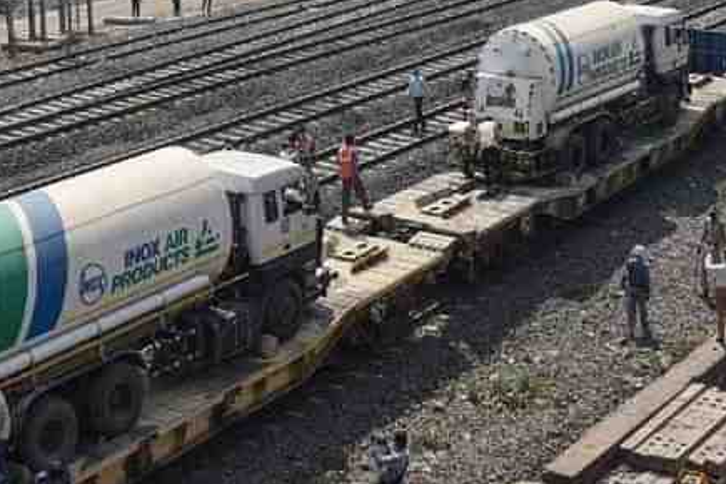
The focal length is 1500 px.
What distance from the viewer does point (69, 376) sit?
1513 centimetres

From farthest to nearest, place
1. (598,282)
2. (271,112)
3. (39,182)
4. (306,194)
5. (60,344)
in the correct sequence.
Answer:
(271,112), (39,182), (598,282), (306,194), (60,344)

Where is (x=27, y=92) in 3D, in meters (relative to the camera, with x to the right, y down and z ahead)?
(-7.64, -3.40, 33.96)

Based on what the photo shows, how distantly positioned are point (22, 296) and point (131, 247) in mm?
1550

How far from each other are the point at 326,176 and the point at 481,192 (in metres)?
3.61

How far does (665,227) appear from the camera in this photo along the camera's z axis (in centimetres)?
2460

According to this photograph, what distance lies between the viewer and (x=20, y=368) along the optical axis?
14431mm

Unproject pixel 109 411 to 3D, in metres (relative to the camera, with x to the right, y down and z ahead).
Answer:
(-2.63, 1.76, 15.52)

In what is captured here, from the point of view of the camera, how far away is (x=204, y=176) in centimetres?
1672

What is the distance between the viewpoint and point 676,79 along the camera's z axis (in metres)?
28.8

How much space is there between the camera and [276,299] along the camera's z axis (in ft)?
59.4

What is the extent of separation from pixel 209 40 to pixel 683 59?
49.8 feet

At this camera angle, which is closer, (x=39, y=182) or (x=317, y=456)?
(x=317, y=456)

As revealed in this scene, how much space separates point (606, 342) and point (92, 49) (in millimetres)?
22811

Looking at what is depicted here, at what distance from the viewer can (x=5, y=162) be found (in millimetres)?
28031

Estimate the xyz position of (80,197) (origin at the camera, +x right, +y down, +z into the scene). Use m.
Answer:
(-2.91, -0.46, 15.40)

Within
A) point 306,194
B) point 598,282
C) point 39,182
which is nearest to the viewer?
point 306,194

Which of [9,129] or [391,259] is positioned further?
[9,129]

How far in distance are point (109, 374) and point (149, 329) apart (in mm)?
785

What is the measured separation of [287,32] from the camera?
4112cm

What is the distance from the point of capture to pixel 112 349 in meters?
15.6

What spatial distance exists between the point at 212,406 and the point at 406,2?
1211 inches

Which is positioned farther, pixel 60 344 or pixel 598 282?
pixel 598 282
